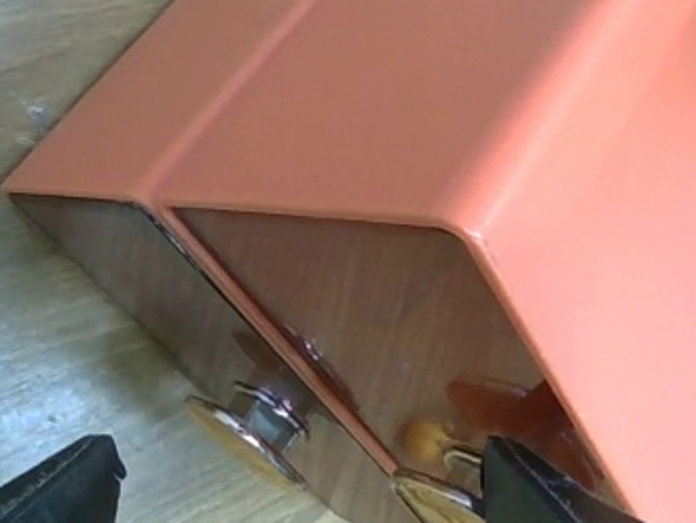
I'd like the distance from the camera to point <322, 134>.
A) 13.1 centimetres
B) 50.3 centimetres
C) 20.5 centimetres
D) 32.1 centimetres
A) 13.1 centimetres
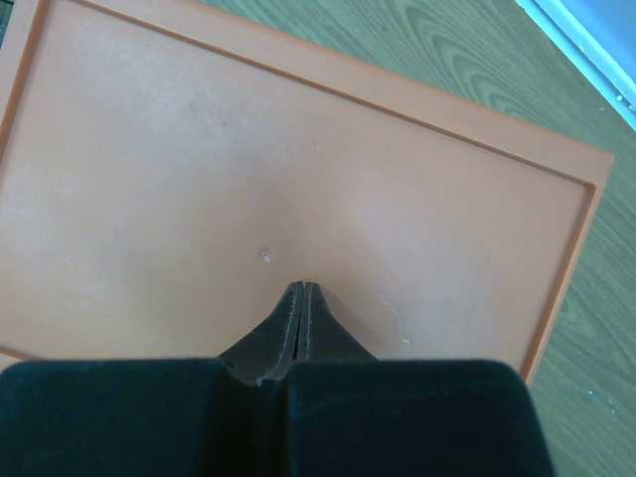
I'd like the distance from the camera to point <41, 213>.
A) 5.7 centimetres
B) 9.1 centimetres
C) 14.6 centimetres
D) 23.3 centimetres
C) 14.6 centimetres
